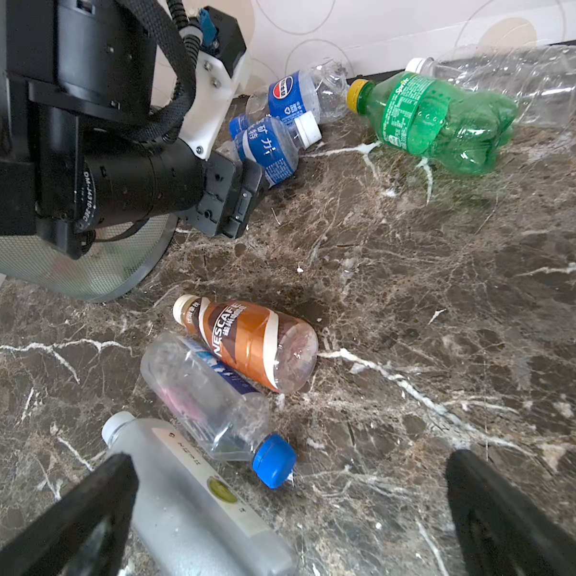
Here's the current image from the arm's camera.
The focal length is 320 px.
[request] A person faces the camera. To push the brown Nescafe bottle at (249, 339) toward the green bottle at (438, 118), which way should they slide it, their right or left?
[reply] left
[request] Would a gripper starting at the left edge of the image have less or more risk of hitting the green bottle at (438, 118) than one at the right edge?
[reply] less
